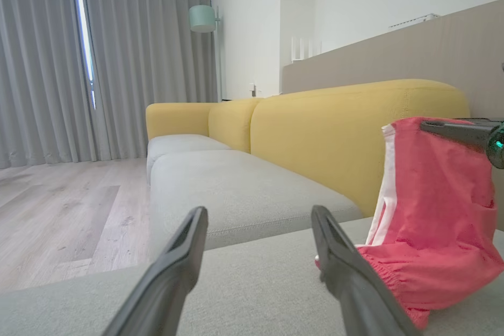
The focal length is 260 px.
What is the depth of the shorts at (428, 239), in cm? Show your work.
Real size ≈ 21.9 cm
Edges: (411, 117), (438, 309)
Size in the image = √((438 - 411)² + (309 - 117)²) = 194 px
Distance = focal length · real size / size in the image = 260 · 21.9 / 194 = 29.4 cm
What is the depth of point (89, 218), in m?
1.498
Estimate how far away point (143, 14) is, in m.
3.017
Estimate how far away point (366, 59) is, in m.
1.135
